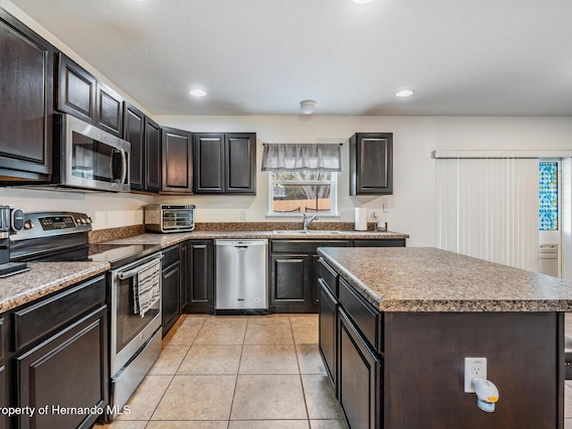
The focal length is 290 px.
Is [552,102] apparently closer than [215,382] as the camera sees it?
No

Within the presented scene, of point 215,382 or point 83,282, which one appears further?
point 215,382

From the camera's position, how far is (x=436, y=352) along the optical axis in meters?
1.00

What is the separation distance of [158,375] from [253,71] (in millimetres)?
2628

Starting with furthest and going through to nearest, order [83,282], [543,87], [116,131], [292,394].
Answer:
[543,87] → [116,131] → [292,394] → [83,282]

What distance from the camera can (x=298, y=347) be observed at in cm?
254

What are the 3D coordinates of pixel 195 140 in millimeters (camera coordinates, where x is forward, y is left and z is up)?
(3522, 1125, 919)

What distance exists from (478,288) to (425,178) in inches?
129

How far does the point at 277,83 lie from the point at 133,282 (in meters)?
2.25

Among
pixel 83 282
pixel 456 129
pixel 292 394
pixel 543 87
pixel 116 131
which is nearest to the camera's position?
pixel 83 282

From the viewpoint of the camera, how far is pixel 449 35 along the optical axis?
2165mm

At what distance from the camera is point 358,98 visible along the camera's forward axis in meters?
3.36

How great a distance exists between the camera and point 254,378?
2055mm

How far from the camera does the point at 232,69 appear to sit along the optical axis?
102 inches

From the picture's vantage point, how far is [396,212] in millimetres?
4054

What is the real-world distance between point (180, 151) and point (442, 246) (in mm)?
3646

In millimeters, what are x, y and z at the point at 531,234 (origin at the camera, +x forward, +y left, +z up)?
(4000, -3224, -265)

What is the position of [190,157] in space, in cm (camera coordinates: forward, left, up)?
(350, 118, 70)

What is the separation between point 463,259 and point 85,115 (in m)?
2.50

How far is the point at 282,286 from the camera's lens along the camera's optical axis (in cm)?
332

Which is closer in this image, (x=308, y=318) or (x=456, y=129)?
(x=308, y=318)

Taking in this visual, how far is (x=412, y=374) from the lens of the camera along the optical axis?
3.28 ft

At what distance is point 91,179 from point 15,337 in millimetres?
1139
